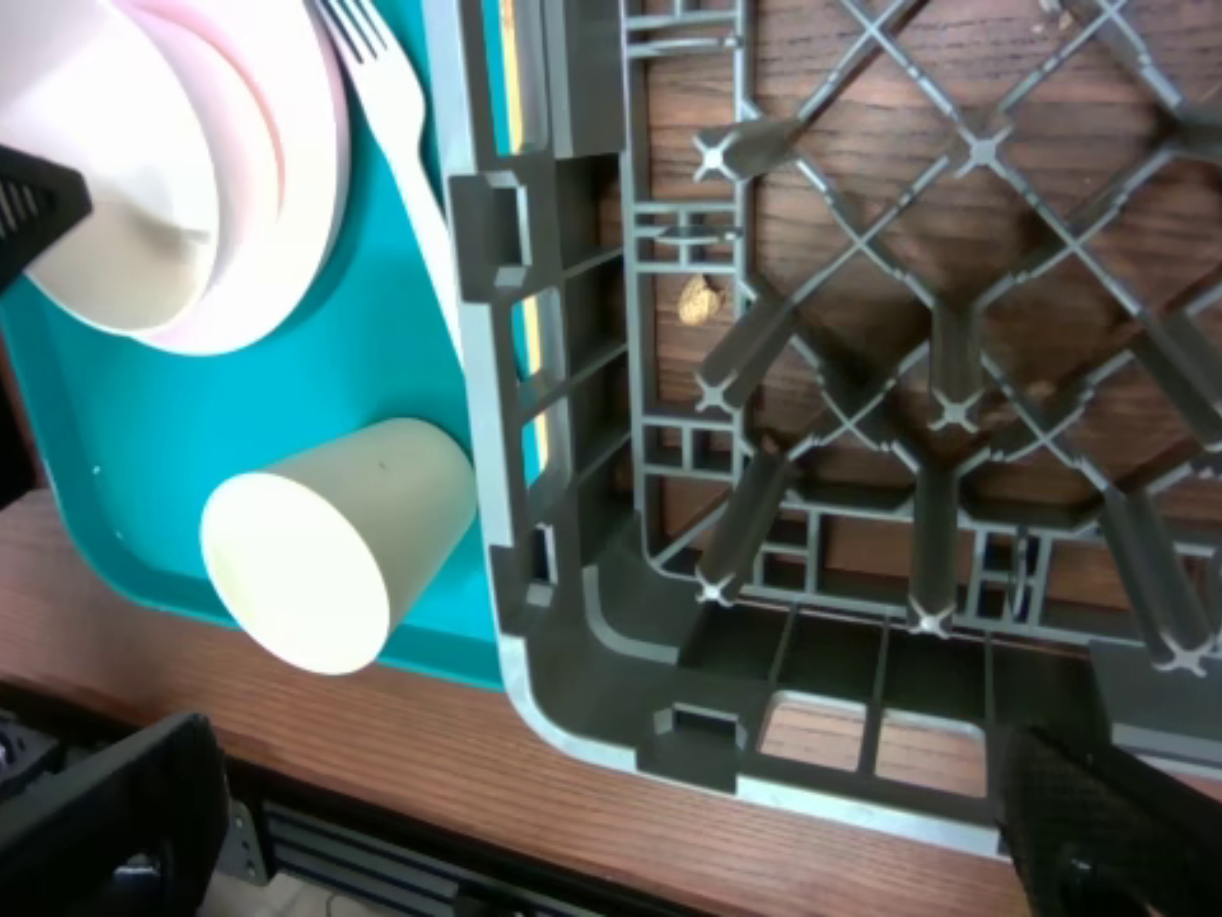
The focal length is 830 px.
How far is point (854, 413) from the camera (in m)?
0.240
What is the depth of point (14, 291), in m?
0.392
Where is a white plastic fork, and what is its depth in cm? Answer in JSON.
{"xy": [370, 49], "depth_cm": 27.9}
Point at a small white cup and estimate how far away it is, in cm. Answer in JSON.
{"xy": [334, 526], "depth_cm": 26.3}
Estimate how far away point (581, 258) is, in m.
0.243
